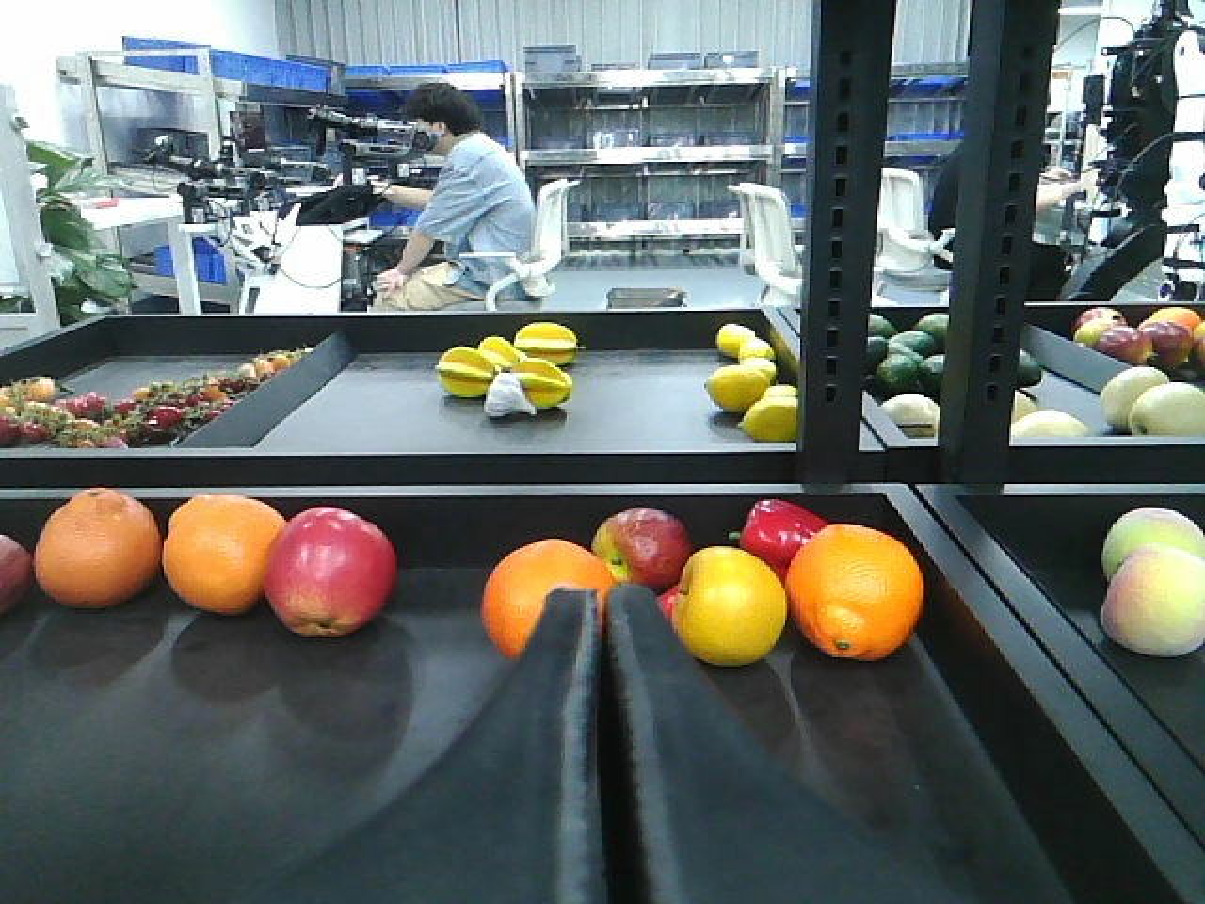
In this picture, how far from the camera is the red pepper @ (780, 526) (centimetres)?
74.4 cm
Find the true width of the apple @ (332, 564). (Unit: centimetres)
9.2 cm
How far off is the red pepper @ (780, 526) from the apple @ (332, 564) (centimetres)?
34.6 cm
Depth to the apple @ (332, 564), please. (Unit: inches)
26.7 in
